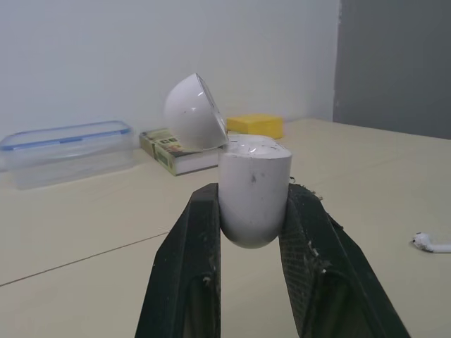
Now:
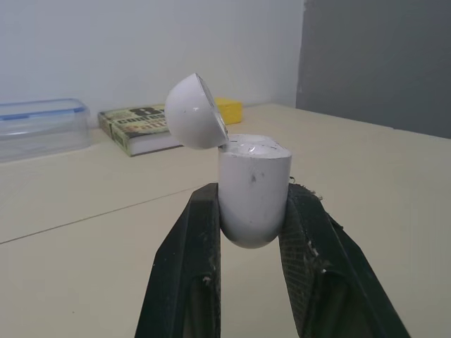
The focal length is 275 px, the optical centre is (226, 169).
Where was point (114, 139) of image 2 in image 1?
[157, 158]
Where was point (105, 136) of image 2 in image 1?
[147, 156]
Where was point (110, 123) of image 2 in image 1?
[153, 143]
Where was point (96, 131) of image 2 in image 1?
[138, 151]
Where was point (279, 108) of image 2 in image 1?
[317, 122]
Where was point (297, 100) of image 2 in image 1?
[334, 114]
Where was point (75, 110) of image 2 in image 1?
[121, 132]
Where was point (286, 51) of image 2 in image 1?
[322, 65]
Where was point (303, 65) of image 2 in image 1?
[340, 78]
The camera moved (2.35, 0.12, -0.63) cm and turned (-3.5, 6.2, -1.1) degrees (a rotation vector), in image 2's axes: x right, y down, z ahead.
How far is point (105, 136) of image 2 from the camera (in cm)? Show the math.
Same point in image 1: (147, 156)
Lens distortion: small
Without the rotation = (147, 156) rotated by (3.5, -6.2, 1.1) degrees = (114, 136)
Parallax in x = 114 - 105 = 9 px, too small to triangulate
Depth by eye ~ 57.3 cm
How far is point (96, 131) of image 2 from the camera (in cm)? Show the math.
Same point in image 1: (138, 151)
Lens distortion: small
Without the rotation = (138, 151) rotated by (3.5, -6.2, 1.1) degrees = (104, 131)
Parallax in x = 104 - 96 = 8 px, too small to triangulate
Depth by eye ~ 60.7 cm
